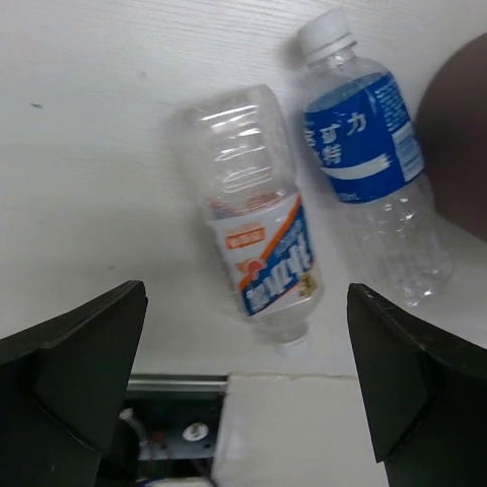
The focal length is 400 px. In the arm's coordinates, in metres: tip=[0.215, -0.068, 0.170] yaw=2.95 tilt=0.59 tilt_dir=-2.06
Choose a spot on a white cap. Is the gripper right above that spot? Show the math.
White cap: pixel (326, 37)
Going straight down, the gripper lands at: (219, 222)
Error right in the picture ≈ 0.067 m
Error up in the picture ≈ 0.106 m
Picture right, in the arm's axes = (cos(yaw), sin(yaw)) = (cos(2.95), sin(2.95)) = (-0.982, 0.190)
Picture up, in the arm's axes = (-sin(yaw), cos(yaw)) = (-0.190, -0.982)
Move = error right * picture right + error up * picture up = 0.067 * (-0.982, 0.190) + 0.106 * (-0.190, -0.982) = (-0.086, -0.091) m
Target = tip + move = (0.215, -0.068) + (-0.086, -0.091) = (0.129, -0.159) m
Length of the move = sqrt((-0.086)^2 + (-0.091)^2) = 0.125 m
Lined up (within 0.02 m)? 0.125 >= 0.02, so no
